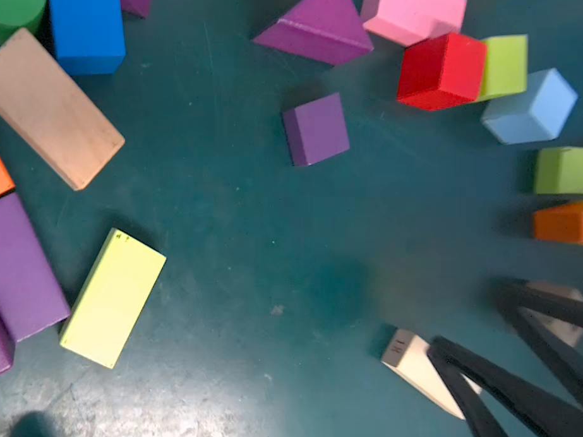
For pixel (x=77, y=28) and pixel (x=380, y=290), which is farther from the camera?
Pixel (x=380, y=290)
How far off is pixel (x=291, y=45) from whoever took this picture?
Approximately 24.0 centimeters
Estimate the camera's range to pixel (x=551, y=127).
Approximately 32.1 centimeters
Of the two, pixel (x=582, y=264) and pixel (x=393, y=182), which one is farther back?
Pixel (x=582, y=264)
Estimate the distance from the camera to pixel (x=31, y=26).
Approximately 15.7 centimeters
